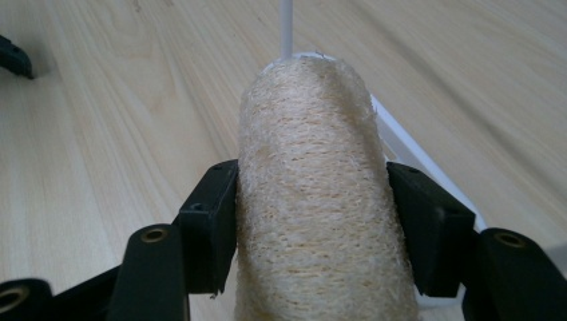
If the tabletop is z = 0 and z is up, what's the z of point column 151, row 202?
0.0 in

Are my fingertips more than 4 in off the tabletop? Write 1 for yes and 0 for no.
0

